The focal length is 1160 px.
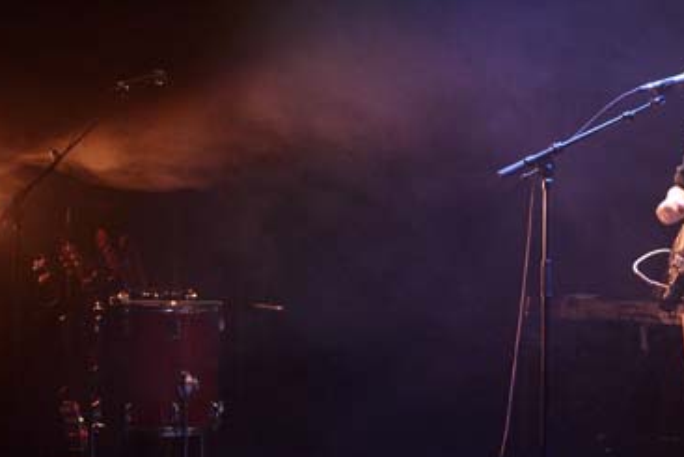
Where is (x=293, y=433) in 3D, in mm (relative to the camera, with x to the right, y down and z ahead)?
(-346, 1464, 8280)

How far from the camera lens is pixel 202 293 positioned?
29.0 feet

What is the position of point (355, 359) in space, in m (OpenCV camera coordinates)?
(0.10, 0.95, 8.47)

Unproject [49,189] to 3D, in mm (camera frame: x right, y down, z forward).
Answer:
(-2154, -285, 8763)

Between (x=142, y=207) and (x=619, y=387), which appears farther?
(x=142, y=207)

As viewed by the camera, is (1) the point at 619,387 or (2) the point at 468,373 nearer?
(1) the point at 619,387

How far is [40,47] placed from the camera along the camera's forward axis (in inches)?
308

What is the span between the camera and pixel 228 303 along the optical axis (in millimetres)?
8597

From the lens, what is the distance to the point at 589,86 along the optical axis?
293 inches

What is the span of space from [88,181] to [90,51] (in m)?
1.27

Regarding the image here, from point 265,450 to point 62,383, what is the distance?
5.20 feet

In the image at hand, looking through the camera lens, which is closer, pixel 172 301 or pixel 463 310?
pixel 172 301

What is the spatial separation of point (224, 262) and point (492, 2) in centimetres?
295

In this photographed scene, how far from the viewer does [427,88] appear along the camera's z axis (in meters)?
7.60

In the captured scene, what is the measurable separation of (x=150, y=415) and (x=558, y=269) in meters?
3.17

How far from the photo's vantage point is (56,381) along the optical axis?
23.5 ft

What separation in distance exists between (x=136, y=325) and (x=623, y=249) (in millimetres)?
3537

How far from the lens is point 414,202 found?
8.34m

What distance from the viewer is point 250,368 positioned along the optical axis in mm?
8455

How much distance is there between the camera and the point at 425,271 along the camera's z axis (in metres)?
8.45

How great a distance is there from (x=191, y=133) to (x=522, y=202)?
2368 mm
